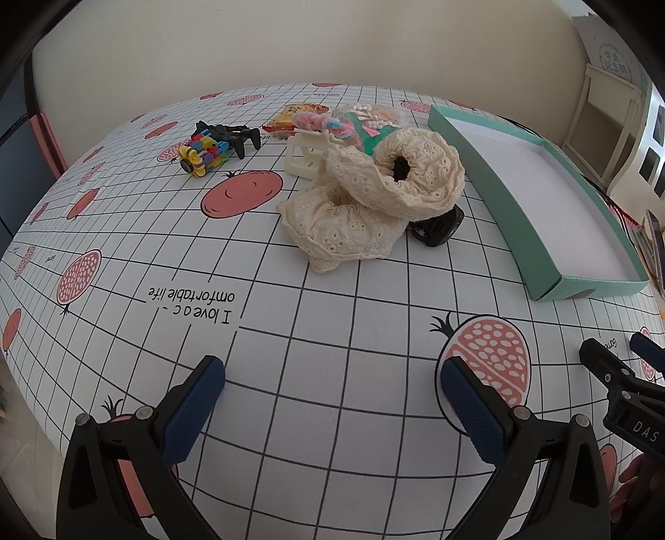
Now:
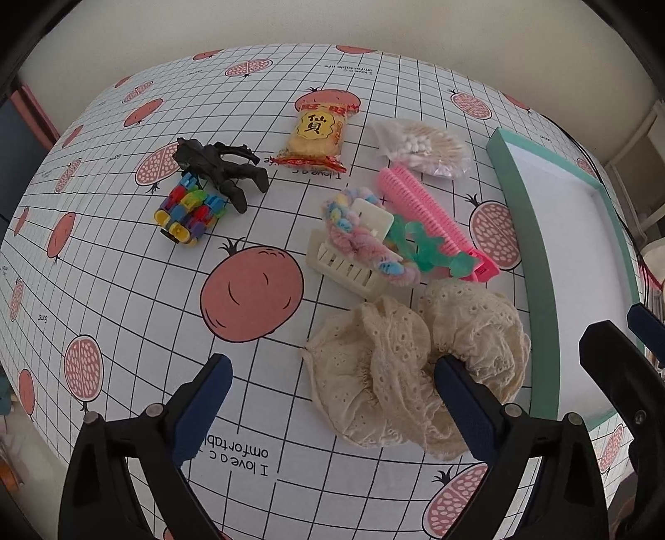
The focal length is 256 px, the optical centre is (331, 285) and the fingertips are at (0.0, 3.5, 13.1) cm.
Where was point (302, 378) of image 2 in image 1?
[277, 229]
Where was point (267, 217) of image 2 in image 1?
[259, 159]
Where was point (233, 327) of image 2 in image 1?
[224, 210]
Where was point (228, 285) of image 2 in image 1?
[225, 191]
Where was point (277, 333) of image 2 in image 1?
[259, 208]
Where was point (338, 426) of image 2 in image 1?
[303, 230]
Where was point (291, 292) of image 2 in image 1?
[273, 187]
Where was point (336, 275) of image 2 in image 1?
[307, 171]
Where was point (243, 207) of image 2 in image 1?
[242, 154]
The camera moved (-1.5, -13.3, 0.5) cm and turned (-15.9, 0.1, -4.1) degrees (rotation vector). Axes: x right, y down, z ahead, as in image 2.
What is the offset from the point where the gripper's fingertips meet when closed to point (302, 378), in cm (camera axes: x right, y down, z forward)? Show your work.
Match in image 1: (277, 229)
Lens distortion: small
Corrected for the turn = (277, 229) rotated by (15.9, -0.1, 4.1) degrees = (278, 143)
Parallax in y = 143 - 378 = -235 px
Pixels from centre = 143 - 285 = -142 px
Depth = (focal length · move down - pixels from centre · move ahead) / parallax = (256 · (-13.3) - (-142) · 0.5) / (-235) = (-3404.8 - (-71)) / (-235) = -3333.8 / (-235) = 14.2 cm
Right of the camera ≈ -1.7 cm
Down from the camera ≈ 5.4 cm
From the fingertips = (right, down, depth) - fingertips = (-1.7, 5.4, 14.2) - (0.0, 3.5, 13.1) = (-1.7, 1.9, 1.1) cm
Between the fingers? no
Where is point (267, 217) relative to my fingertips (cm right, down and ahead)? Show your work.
Match in image 1: (259, 159)
Lens distortion: too large to triangulate
Depth ≈ 16.9 cm
Right of the camera ≈ -4.4 cm
Down from the camera ≈ -4.7 cm
From the fingertips = (right, down, depth) - fingertips = (-4.4, -4.7, 16.9) - (0.0, 3.5, 13.1) = (-4.4, -8.2, 3.8) cm
Between the fingers? no
